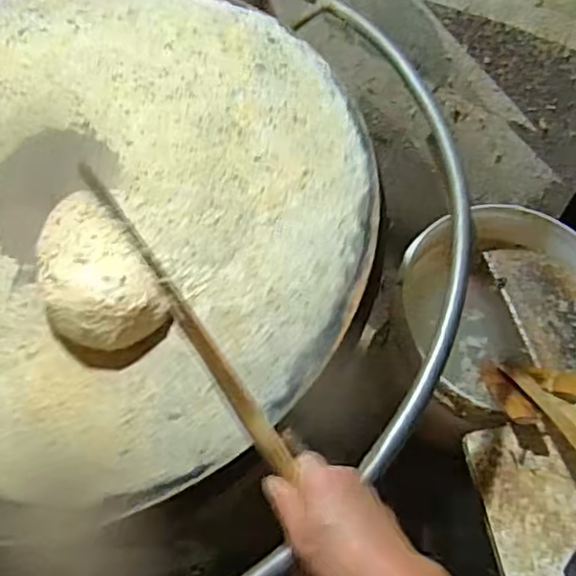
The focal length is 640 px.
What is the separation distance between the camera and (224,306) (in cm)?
59.0

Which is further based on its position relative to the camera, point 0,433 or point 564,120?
point 564,120

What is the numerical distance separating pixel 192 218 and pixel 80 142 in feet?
0.517

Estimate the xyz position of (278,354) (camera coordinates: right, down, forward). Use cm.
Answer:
(-0.8, 5.8, 57.0)

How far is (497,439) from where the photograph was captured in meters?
0.714

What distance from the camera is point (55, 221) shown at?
0.590m

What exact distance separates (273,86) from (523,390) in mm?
458

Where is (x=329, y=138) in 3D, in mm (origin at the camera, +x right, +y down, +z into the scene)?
(45, -161, 670)

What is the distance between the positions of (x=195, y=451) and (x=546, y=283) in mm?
573

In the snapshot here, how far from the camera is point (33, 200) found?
2.104 ft

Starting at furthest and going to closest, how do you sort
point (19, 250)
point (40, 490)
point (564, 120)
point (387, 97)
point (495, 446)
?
point (387, 97), point (564, 120), point (495, 446), point (19, 250), point (40, 490)

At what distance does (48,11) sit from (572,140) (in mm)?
712

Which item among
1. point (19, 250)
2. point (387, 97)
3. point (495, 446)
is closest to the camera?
point (19, 250)

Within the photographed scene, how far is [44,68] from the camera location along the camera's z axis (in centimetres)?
72.2

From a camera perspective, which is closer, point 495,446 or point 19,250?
point 19,250

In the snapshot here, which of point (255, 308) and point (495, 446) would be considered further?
point (495, 446)

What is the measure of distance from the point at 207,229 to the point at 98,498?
0.255m

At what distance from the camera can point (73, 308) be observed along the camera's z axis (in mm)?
543

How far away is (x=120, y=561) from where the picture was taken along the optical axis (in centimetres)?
133.7

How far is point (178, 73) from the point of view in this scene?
0.714 meters

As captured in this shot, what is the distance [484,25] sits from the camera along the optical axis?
33.03 inches

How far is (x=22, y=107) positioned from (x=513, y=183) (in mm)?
707

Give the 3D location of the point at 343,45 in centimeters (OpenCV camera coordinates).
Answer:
(9.2, -39.7, 101.2)
